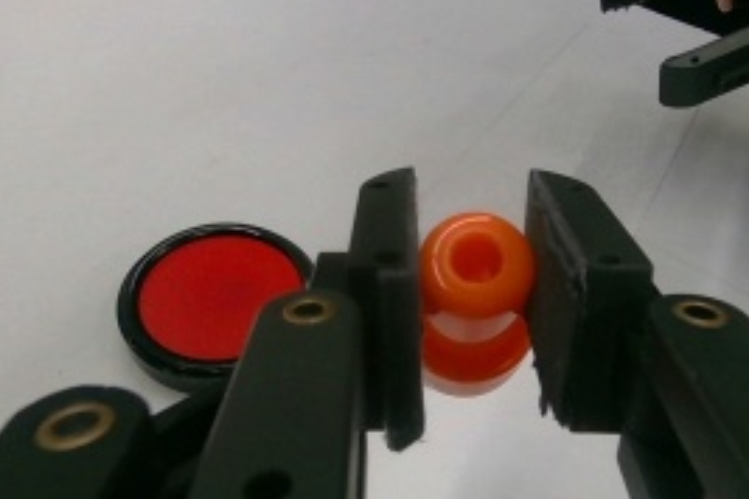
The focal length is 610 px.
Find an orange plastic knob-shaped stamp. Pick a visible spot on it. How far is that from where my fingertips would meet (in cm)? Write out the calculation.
Where the fingertips would meet: pixel (456, 254), depth ≈ 10.8 cm
Orange plastic knob-shaped stamp: pixel (475, 253), depth ≈ 10.6 cm
Ahead = object depth − fingertip depth = 10.6 − 10.8 = -0.2 cm
Right of the fingertips ≈ 0.3 cm
Down from the fingertips ≈ 0.0 cm
Total distance = √(ahead² + right² + down²) = √((-0.2)² + 0.3² + 0.0²) = 0.4 cm
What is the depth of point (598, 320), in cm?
8.4
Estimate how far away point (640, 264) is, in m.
0.083
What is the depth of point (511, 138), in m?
0.319
